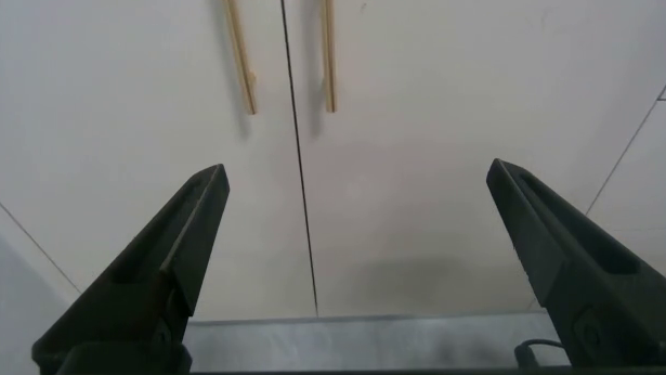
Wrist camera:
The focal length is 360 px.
In terms of distance to the camera, which is greater: the cabinet doors near (x=422, y=153) or the surface at (x=423, y=73)?
The cabinet doors near (x=422, y=153)

At what distance from the camera does the surface at (x=415, y=136) appear?
Roughly 41.0 cm

How far does the camera sit from the surface at (x=440, y=193)?
Roughly 47.3 cm

I want to know how far the surface at (x=141, y=38) is from the camera.
Roughly 32.4 cm

The surface at (x=76, y=189) or the surface at (x=417, y=286), farther from camera?
The surface at (x=417, y=286)

What is the depth value of the surface at (x=462, y=295)?
Roughly 65.0 cm

